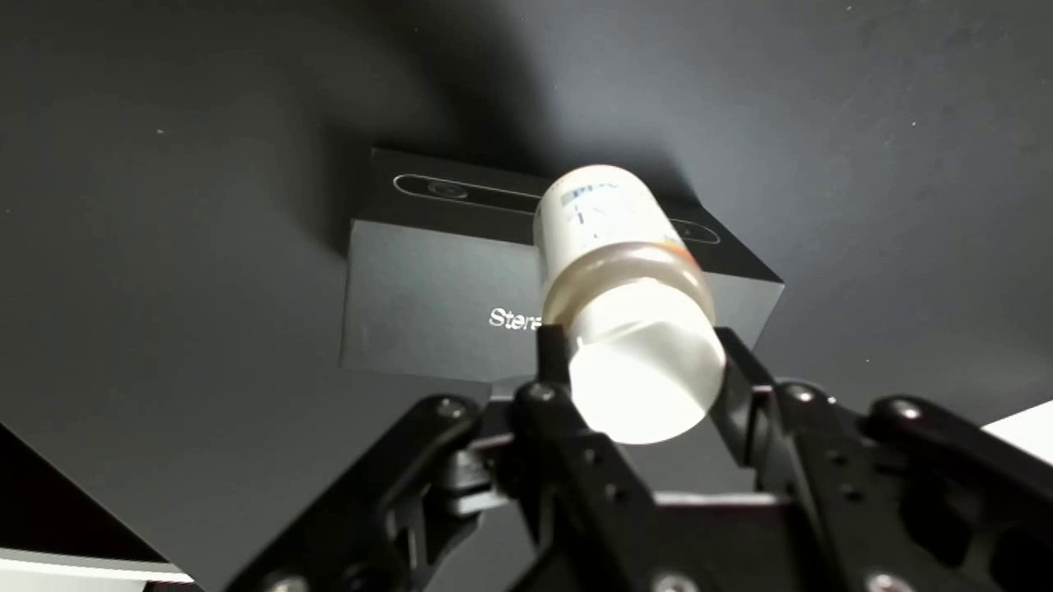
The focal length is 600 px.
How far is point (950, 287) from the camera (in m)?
0.443
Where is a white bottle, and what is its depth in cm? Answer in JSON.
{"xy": [627, 293], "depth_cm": 15.7}
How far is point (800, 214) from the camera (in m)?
0.392
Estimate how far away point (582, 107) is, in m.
0.335
